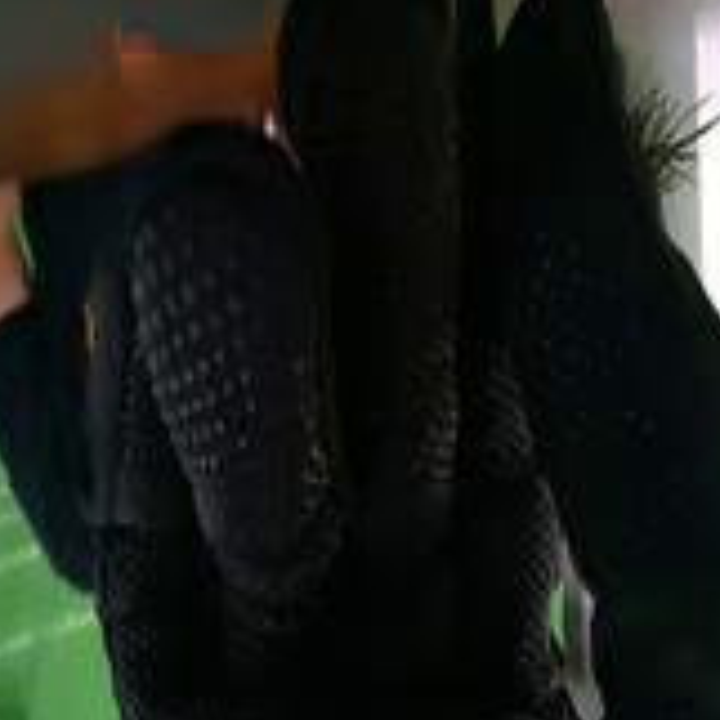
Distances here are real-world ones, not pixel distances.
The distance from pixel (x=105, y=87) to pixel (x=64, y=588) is 121.5 cm.
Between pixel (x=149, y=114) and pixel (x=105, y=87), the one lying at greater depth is pixel (x=149, y=114).
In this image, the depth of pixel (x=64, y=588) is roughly 123.1 cm.
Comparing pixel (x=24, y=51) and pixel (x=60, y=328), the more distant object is pixel (x=60, y=328).
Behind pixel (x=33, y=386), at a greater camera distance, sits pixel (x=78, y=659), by 63.3 cm.
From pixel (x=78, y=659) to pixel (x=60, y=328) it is 84.4 cm.
